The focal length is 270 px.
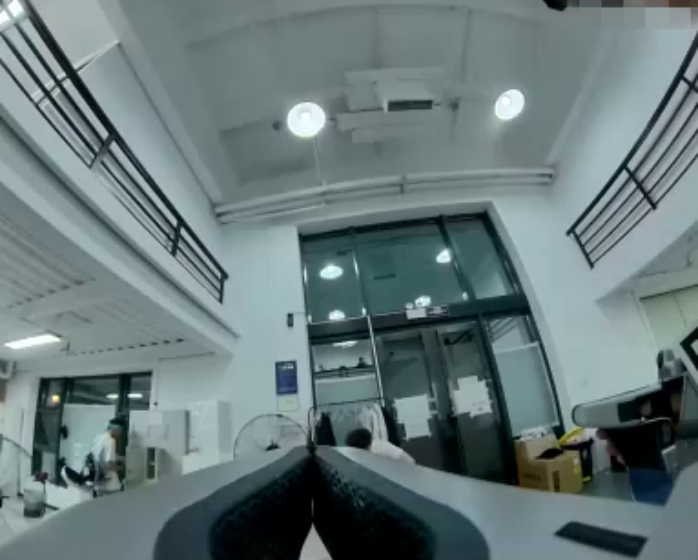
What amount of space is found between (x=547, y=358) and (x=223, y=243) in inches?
239.13

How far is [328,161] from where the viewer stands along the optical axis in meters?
5.297

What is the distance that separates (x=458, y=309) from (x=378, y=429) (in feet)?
7.924

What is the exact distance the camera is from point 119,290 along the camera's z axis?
188.3cm

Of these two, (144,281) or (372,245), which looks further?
(372,245)

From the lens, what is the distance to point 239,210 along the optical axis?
187.53 inches

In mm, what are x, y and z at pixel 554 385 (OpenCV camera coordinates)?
(3390, 1605, 3811)

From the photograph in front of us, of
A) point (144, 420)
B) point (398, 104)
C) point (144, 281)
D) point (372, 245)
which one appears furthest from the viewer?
point (372, 245)

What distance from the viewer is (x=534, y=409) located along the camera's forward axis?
3.713 m

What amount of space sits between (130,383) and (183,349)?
1549 millimetres

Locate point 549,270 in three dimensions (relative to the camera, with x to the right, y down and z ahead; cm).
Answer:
(361.5, -23.0, 452.7)

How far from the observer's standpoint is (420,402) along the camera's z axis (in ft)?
12.520

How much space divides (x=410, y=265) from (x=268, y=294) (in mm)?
2589

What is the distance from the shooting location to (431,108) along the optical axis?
3.762 metres

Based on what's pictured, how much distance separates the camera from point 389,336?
14.170ft

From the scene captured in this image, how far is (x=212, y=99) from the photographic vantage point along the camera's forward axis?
387.4 cm

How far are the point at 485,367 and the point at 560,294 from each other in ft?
6.236

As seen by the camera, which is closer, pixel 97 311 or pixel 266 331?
pixel 97 311

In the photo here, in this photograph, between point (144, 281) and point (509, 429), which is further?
point (509, 429)

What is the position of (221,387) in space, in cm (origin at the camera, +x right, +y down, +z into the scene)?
(-186.4, 157.9, 356.3)

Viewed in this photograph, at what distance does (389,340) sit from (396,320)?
342mm

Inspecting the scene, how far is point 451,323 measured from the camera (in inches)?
174.07

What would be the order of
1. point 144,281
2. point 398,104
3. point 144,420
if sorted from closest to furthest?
point 144,281
point 144,420
point 398,104
